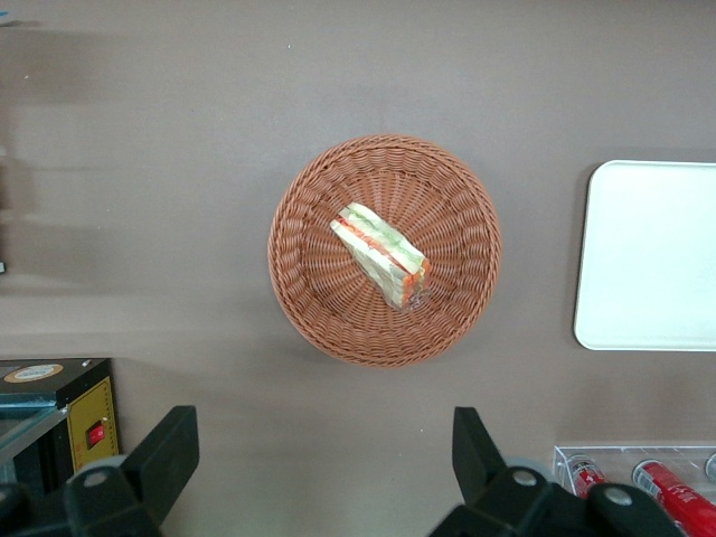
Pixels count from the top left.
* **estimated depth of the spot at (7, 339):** 604 mm
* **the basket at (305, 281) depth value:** 587 mm
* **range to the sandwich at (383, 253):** 501 mm
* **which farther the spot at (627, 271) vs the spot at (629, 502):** the spot at (627, 271)
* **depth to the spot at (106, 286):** 596 mm
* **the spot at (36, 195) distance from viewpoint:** 574 mm
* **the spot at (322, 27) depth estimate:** 551 mm
